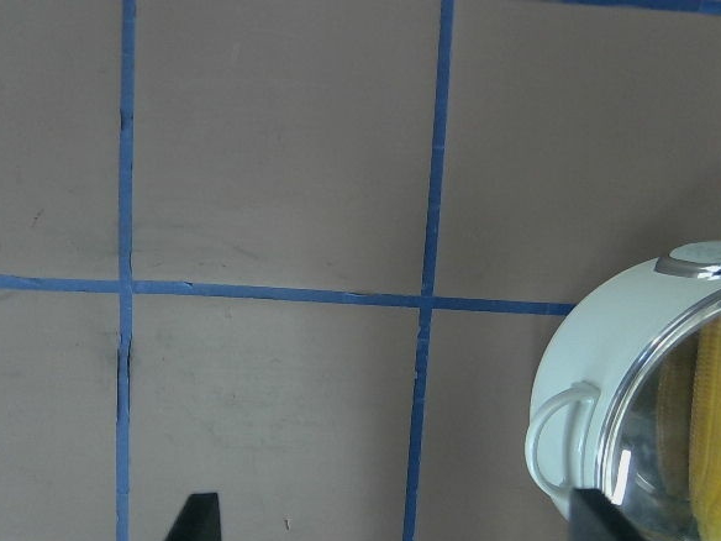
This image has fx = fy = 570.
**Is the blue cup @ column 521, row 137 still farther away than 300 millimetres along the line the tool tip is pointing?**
not in frame

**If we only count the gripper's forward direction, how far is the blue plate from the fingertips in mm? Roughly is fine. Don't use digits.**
not visible

